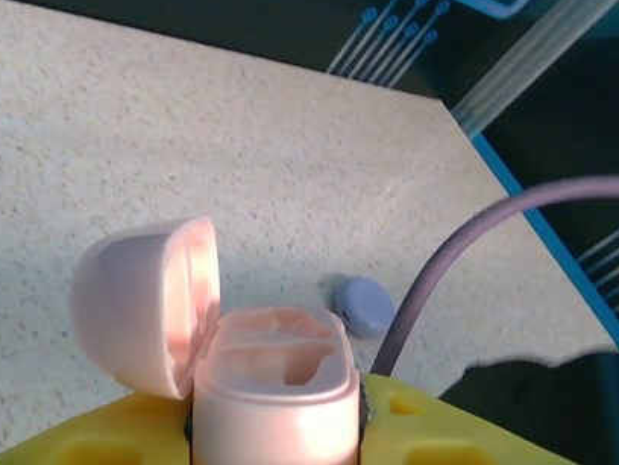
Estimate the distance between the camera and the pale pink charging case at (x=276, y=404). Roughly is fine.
~7 cm
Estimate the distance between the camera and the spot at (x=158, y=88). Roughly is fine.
~50 cm
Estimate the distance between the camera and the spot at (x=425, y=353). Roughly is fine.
~49 cm
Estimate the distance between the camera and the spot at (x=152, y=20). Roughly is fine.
~54 cm
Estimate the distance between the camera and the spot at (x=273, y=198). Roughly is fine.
~50 cm
